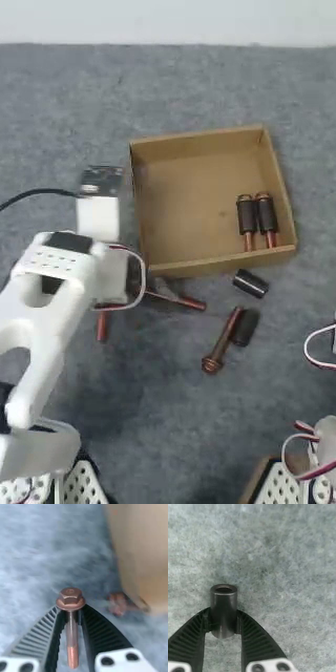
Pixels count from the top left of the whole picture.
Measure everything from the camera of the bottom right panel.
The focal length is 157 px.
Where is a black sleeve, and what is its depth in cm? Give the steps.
Position in the image: (223, 605)
Edges: (223, 583), (225, 637)
Size in pixels = sqrt((225 - 223)^2 + (637 - 583)^2) = 54 px
Physical size ≈ 3.8 cm
Distance = focal length * physical size / size in pixels = 157 * 3.8 / 54 = 11.0 cm
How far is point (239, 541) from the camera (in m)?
0.10
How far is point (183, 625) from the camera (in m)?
0.10
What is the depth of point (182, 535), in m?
0.10
